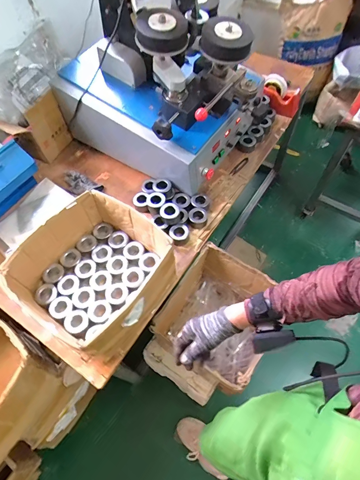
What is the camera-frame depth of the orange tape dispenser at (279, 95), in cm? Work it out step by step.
Edges: (280, 75), (280, 115)
Physical size parallel to the image plane: about 16.2 cm
Size in pixels = 115 - 75 = 40 px
Focal length: about 290 px
Distance from the camera = focal length * physical size / size in pixels = 290 * 16.2 / 40 = 117.5 cm
